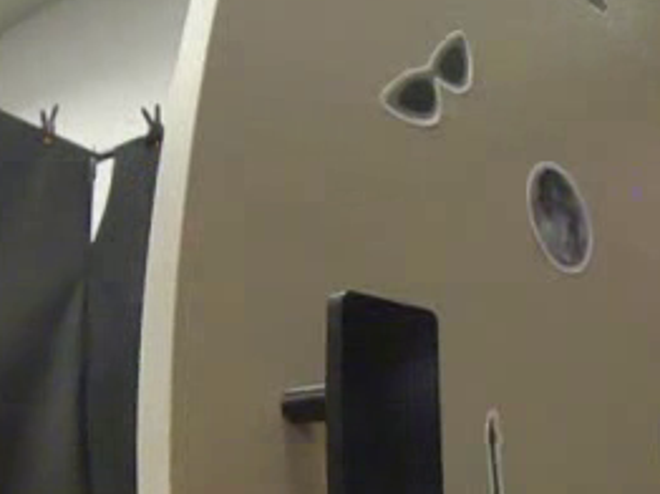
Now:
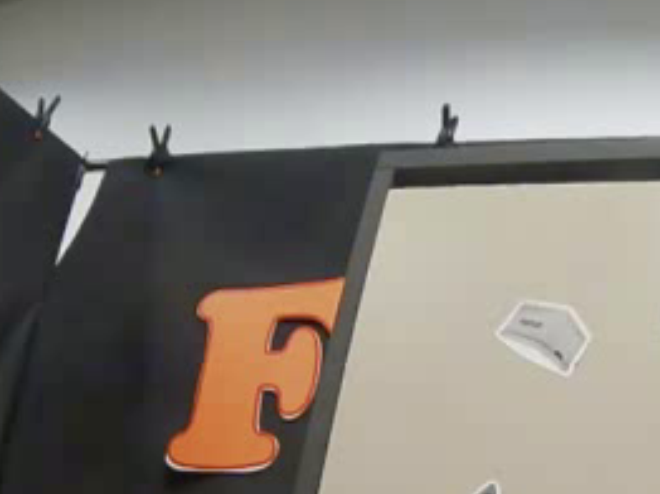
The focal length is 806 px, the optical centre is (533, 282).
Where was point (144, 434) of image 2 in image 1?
hidden
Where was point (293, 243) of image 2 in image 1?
hidden
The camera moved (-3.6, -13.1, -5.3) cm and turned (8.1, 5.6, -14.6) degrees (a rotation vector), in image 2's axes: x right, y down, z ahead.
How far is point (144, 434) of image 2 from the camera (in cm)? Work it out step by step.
Same point in image 1: hidden, so can't triangulate
Depth ~ 82.0 cm
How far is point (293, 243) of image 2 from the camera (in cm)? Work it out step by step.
Same point in image 1: hidden, so can't triangulate
Depth ~ 90.3 cm
